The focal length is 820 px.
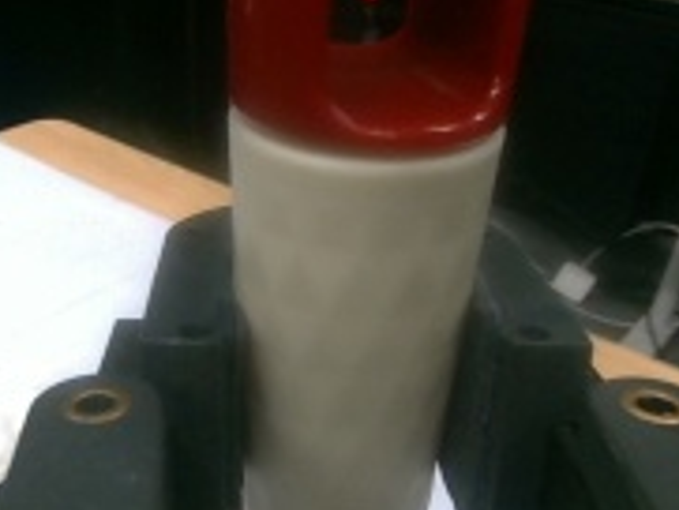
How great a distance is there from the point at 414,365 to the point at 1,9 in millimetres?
1547

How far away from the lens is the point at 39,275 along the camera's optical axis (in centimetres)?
47.6

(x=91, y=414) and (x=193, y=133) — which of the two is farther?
(x=193, y=133)

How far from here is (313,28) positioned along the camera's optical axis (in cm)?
6.6

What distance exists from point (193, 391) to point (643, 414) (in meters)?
0.040

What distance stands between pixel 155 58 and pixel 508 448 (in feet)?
5.205

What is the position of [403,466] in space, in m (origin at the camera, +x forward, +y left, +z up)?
(0.090, -0.007, -0.023)

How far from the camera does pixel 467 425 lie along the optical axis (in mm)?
86

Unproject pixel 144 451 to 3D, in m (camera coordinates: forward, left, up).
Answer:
(0.064, 0.016, -0.016)

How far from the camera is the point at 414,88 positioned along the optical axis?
0.077m

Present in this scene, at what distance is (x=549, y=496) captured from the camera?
0.268 ft

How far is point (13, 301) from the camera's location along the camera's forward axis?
450 mm

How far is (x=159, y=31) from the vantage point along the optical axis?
1537 mm

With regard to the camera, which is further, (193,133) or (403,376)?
(193,133)

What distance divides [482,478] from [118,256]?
452 millimetres

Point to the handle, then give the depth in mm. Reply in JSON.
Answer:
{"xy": [350, 369], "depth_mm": 81}

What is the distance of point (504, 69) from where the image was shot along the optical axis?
75 millimetres

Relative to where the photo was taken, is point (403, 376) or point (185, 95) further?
point (185, 95)
